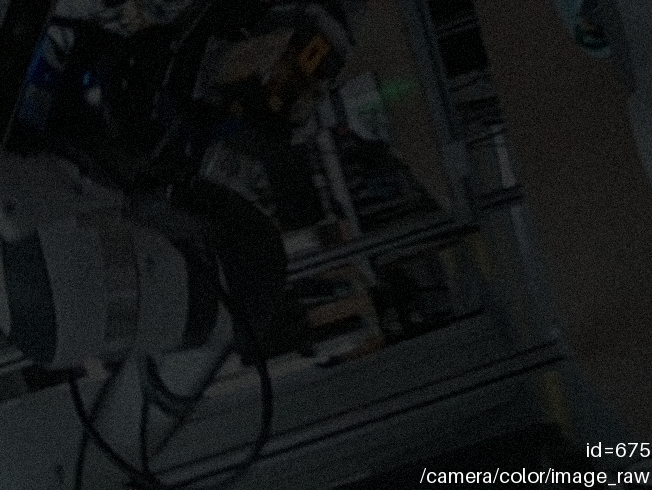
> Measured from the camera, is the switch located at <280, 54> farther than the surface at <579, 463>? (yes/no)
Yes.
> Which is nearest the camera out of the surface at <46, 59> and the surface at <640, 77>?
The surface at <46, 59>.
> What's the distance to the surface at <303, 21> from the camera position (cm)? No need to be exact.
49 centimeters.
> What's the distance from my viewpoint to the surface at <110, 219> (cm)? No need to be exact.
48 centimeters.
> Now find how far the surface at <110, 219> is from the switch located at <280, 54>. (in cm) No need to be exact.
12 centimeters.
